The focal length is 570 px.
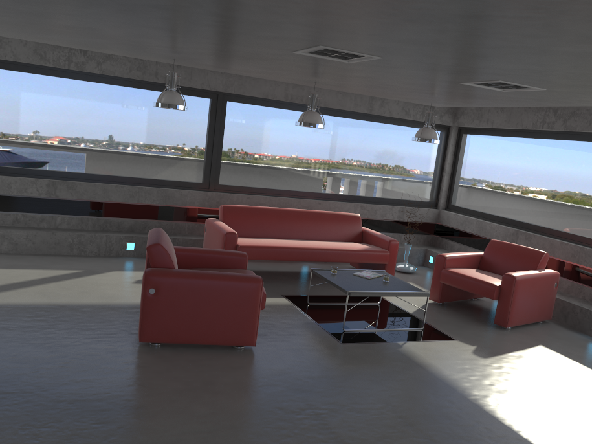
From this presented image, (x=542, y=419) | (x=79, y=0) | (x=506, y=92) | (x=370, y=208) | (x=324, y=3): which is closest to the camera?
(x=324, y=3)

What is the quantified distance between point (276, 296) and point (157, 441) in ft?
11.7

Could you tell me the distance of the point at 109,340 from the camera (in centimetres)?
496

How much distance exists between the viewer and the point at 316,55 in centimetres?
504

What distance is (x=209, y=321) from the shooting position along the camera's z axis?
497 centimetres

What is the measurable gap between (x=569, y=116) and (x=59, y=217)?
713 cm

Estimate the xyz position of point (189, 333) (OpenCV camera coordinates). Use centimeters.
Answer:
(-93, 97, 495)

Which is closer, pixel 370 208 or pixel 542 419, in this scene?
pixel 542 419

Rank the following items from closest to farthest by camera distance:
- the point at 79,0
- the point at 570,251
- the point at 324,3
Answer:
the point at 324,3, the point at 79,0, the point at 570,251

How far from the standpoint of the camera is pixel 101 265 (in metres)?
7.43

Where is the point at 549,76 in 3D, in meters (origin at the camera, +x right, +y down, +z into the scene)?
(2.02, -1.16, 4.62)

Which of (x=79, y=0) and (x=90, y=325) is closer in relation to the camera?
(x=79, y=0)

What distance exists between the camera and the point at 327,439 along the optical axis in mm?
3752

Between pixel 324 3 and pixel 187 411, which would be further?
pixel 187 411

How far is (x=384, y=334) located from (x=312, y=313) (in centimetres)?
87

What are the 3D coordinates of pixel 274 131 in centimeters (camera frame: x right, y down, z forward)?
(-34, -142, 906)

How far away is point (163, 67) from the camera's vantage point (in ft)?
26.6

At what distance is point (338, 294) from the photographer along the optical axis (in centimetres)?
741

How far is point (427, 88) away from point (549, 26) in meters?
3.57

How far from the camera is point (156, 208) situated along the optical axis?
8.41 meters

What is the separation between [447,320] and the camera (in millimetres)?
6868

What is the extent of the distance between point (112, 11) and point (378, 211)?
21.4 feet

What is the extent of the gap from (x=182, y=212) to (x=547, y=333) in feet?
17.1
